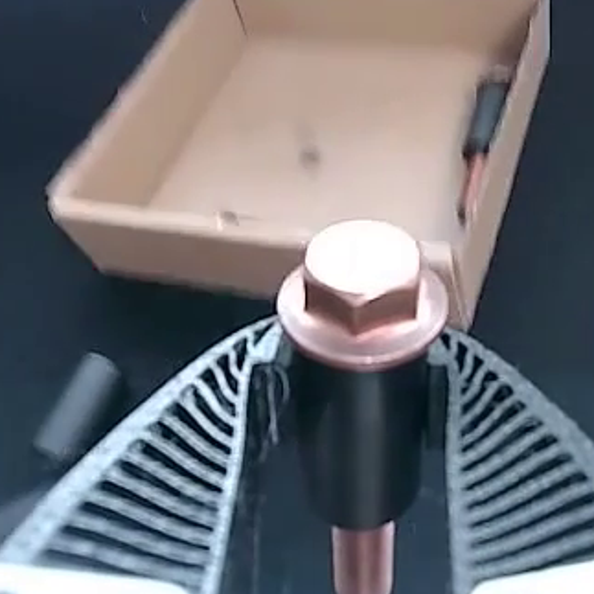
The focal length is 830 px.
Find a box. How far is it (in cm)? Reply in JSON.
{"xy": [298, 102], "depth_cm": 39.9}
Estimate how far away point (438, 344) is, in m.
0.124
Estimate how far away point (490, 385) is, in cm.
11.3
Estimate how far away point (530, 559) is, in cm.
8.4
